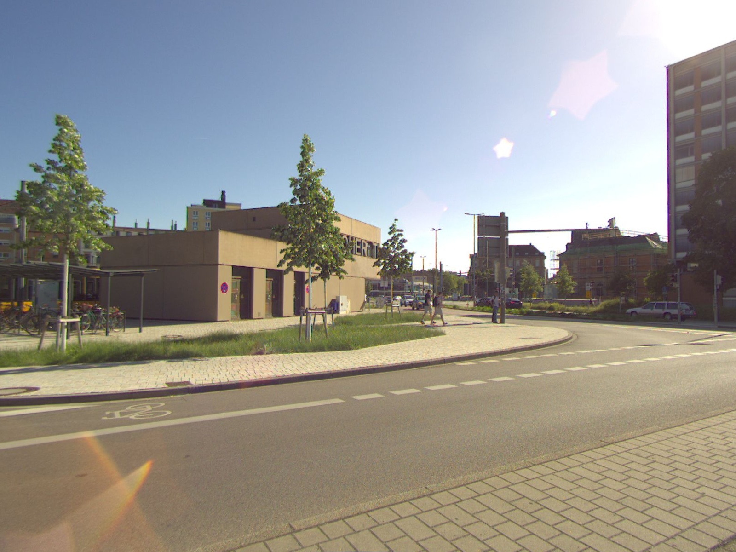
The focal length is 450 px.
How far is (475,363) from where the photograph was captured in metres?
9.57

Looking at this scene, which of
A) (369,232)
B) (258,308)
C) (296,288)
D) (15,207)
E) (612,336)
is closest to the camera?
(15,207)

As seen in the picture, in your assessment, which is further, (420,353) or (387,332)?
(387,332)

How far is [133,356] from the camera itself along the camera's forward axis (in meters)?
10.5

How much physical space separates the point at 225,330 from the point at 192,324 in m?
3.38

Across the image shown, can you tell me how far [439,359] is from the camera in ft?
33.0

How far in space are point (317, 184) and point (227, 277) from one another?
1190 cm

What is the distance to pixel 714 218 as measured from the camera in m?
44.5

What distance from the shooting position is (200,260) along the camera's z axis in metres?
23.5

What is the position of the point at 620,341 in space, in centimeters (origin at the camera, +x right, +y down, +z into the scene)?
(772, 191, 1399)

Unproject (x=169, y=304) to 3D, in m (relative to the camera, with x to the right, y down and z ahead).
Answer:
(-10.68, 1.46, 24.24)

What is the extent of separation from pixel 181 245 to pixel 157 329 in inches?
270

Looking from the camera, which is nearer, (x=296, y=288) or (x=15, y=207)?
(x=15, y=207)

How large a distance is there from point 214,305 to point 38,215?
1291 cm

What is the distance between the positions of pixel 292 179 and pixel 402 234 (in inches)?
543

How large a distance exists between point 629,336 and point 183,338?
1536 centimetres

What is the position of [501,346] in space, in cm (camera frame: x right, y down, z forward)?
(347, 176, 1186)

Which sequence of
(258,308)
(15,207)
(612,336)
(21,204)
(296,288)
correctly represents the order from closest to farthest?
(21,204) → (15,207) → (612,336) → (258,308) → (296,288)

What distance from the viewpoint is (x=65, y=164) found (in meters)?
11.2

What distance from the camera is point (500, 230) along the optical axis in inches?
1035

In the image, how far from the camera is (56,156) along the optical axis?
11311 mm

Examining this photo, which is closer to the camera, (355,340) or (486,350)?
(486,350)

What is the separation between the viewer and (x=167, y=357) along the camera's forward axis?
1035 centimetres
